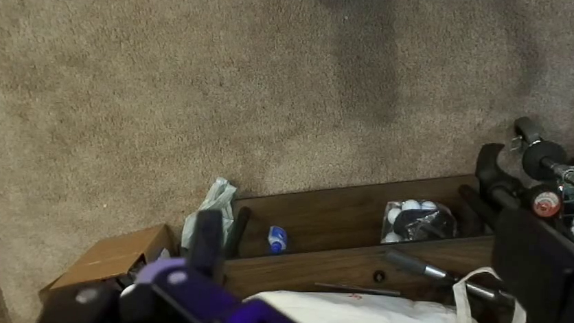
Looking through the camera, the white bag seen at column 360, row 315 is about 2.6 ft away.
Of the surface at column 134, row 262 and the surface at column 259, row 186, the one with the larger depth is the surface at column 259, row 186.
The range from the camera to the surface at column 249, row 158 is 4.3 ft.
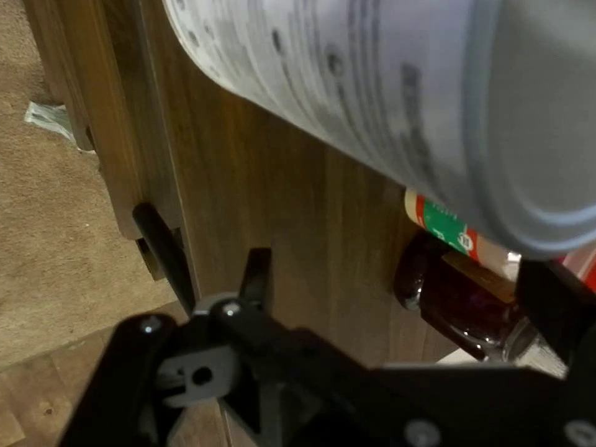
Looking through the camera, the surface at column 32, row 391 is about 5.0 ft away.
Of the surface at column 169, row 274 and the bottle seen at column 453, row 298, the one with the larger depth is the surface at column 169, row 274.
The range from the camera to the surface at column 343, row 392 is 0.3 ft.
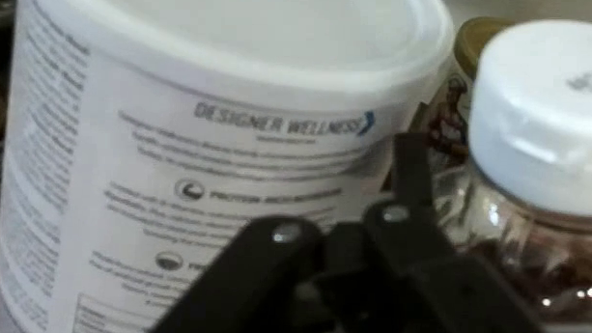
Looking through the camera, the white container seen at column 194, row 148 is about 0.5 ft away.
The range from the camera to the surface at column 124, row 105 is 0.5 ft.
